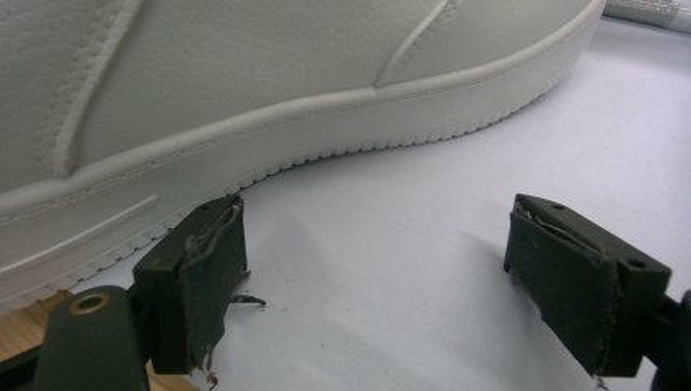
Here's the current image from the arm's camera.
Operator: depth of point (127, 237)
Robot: 0.102 meters
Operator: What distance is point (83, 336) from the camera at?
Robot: 0.047 meters
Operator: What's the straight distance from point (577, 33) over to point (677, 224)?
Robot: 0.074 meters
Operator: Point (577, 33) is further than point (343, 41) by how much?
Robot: 0.039 meters
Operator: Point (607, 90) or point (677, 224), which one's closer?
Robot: Point (677, 224)
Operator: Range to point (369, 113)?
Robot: 0.112 meters
